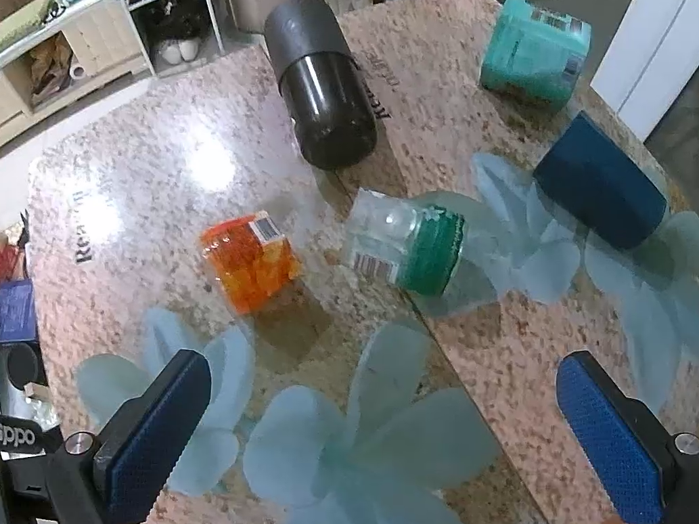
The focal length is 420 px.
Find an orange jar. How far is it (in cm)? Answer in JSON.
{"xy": [250, 260], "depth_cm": 25.9}
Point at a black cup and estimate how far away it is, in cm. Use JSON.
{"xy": [320, 91], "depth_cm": 31.7}
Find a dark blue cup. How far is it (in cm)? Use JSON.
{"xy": [598, 191], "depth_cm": 31.2}
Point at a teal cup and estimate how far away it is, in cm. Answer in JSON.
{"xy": [533, 60], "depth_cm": 34.5}
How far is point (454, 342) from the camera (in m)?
0.302
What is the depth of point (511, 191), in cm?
36.3
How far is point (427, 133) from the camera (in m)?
0.387
